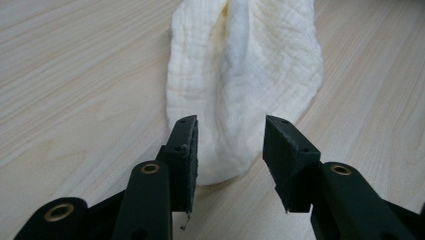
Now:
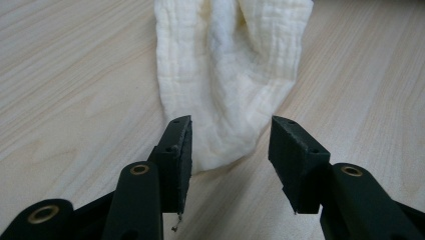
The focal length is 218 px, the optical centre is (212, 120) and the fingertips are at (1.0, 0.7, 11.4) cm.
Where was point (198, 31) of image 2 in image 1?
[209, 51]
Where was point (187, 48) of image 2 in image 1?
[198, 66]
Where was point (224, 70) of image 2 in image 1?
[230, 92]
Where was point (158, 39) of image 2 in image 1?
[172, 54]
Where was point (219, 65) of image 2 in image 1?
[226, 87]
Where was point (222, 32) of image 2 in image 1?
[234, 56]
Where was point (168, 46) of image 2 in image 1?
[180, 62]
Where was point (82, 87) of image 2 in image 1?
[95, 92]
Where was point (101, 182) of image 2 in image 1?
[108, 183]
